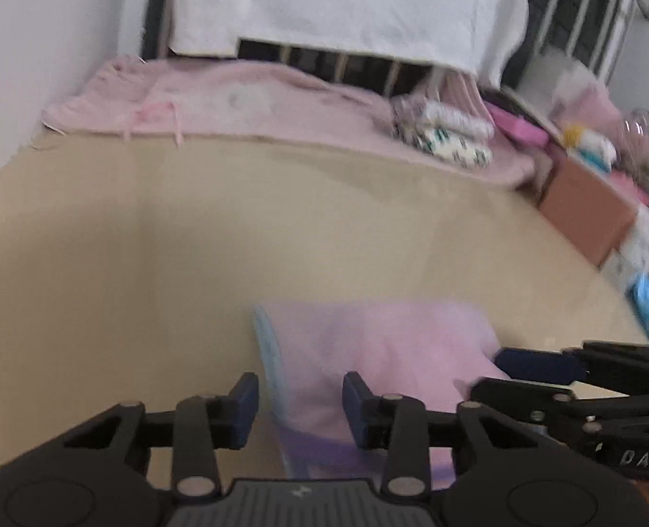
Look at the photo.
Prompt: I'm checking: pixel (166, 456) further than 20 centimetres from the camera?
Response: No.

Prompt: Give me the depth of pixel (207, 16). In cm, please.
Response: About 53.2 centimetres.

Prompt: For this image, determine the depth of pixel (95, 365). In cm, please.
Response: Around 15.7 centimetres.

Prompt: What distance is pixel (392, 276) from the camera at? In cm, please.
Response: It's roughly 29.1 centimetres from the lens.

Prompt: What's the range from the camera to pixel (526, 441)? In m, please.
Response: Looks like 0.068 metres.

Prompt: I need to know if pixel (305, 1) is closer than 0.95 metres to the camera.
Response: Yes.

